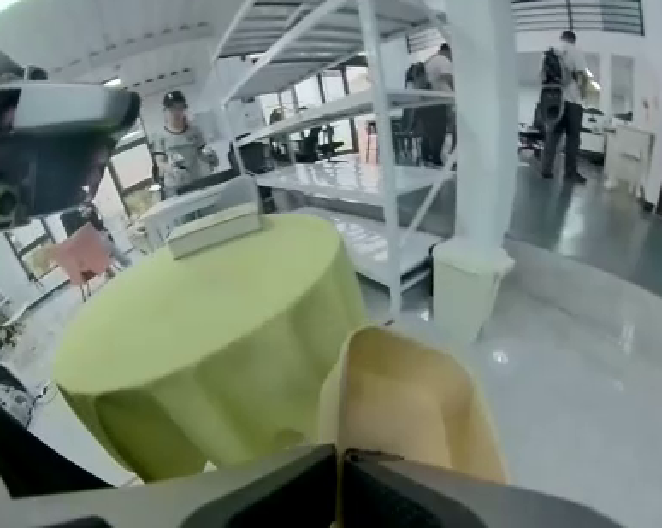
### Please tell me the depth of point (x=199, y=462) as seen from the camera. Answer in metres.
0.251

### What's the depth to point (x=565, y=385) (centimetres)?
72.7

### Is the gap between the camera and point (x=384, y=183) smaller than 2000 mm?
yes

